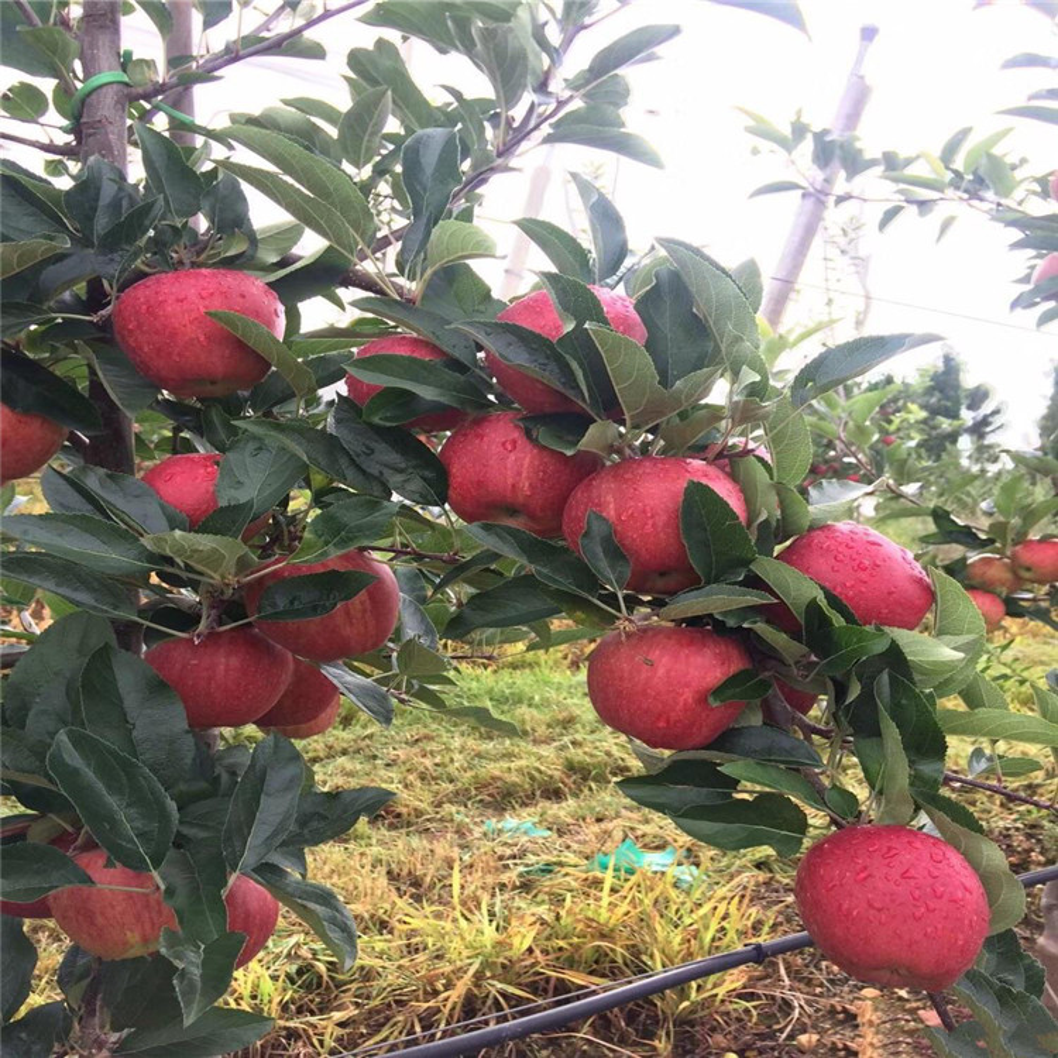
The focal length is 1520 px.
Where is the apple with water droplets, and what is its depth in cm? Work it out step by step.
Location: (893, 906)
Endpoints: (799, 866), (981, 945)
Size in the image = √((981 - 799)² + (945 - 866)²) = 198 px
Physical size ≈ 8.3 cm
Depth = focal length · physical size / size in the image = 1520 · 8.3 / 198 = 63.7 cm
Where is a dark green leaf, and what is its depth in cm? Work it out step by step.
Location: (114, 799)
Endpoints: (58, 734), (164, 858)
Size in the image = √((164 - 58)² + (858 - 734)²) = 163 px
Physical size ≈ 6.9 cm
Depth = focal length · physical size / size in the image = 1520 · 6.9 / 163 = 64.3 cm
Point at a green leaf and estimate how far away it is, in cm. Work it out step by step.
Location: (311, 177)
Endpoints: (233, 126), (374, 225)
Size in the image = √((374 - 233)² + (225 - 126)²) = 172 px
Physical size ≈ 7.8 cm
Depth = focal length · physical size / size in the image = 1520 · 7.8 / 172 = 68.9 cm
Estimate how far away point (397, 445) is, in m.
0.719
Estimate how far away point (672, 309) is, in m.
0.670
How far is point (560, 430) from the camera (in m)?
0.685
